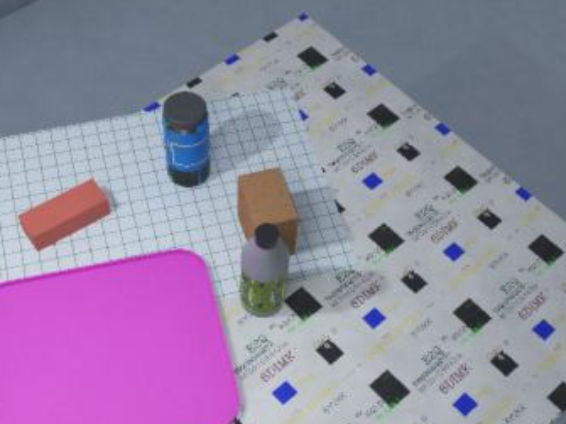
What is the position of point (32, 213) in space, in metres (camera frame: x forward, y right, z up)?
(1.139, -0.341, -0.003)

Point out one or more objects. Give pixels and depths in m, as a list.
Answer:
- jar (186, 139): 1.128 m
- bottle (264, 272): 1.016 m
- box (267, 205): 1.099 m
- tray (103, 362): 1.055 m

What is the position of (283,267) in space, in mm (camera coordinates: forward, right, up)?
(1023, 0, -69)

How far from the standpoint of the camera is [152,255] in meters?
1.144

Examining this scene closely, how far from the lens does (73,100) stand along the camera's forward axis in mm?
2405

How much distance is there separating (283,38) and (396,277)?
487 mm

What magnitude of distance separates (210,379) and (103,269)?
0.219 m

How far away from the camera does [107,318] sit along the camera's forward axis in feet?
3.580

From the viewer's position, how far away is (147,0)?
2657mm

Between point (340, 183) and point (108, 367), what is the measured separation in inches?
17.13

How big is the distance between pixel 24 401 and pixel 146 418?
152 mm

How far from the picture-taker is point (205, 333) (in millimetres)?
1087

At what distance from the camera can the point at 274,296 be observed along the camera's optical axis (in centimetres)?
106.7

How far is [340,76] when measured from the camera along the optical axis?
53.90 inches

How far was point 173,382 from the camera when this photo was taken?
1045 mm
